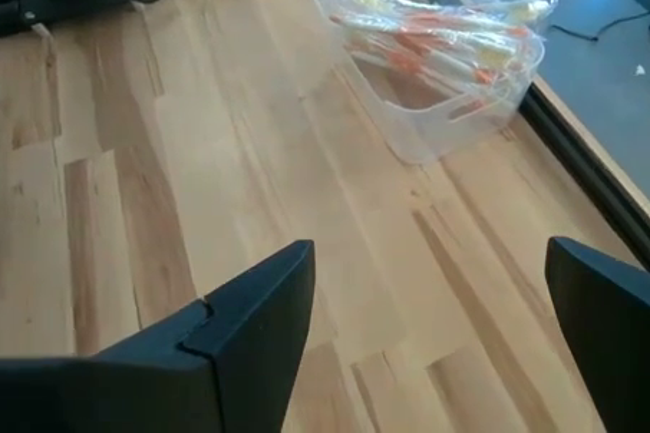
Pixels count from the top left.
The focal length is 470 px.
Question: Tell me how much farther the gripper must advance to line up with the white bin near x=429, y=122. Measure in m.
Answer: 0.255 m.

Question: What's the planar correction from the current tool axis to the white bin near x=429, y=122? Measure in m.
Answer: 0.016 m to the right / 0.033 m down.

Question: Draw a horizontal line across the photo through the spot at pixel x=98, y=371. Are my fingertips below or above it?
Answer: Above.

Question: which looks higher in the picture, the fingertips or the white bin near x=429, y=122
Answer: The white bin near x=429, y=122.

